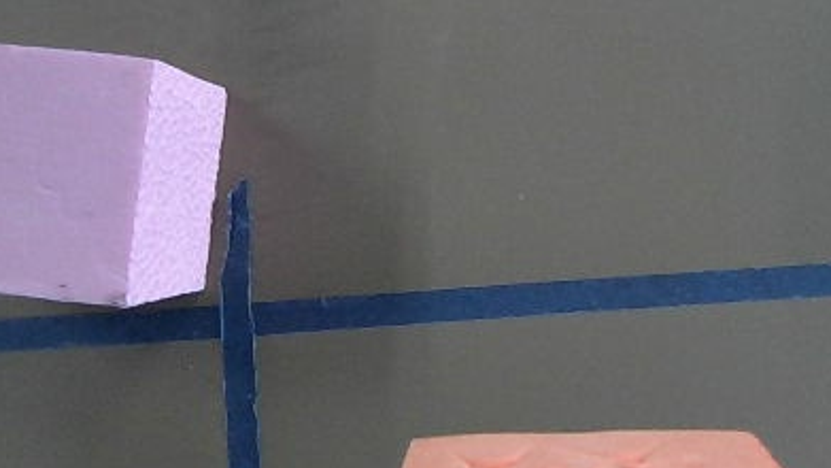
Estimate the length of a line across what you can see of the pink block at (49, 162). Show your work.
Real size ≈ 5.9 cm
Opposite edges: (34, 299), (62, 49)
Size in pixels = sqrt((62 - 34)^2 + (299 - 49)^2) = 252 px
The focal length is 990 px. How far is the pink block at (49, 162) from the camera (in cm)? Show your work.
Depth = focal length * real size / size in pixels = 990 * 5.9 / 252 = 23.2 cm
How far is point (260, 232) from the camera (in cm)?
29.2
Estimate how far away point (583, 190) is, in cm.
29.5
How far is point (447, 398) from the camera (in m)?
0.288
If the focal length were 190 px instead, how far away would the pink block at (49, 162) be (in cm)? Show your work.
Depth = focal length * real size / size in pixels = 190 * 5.9 / 252 = 4.4 cm
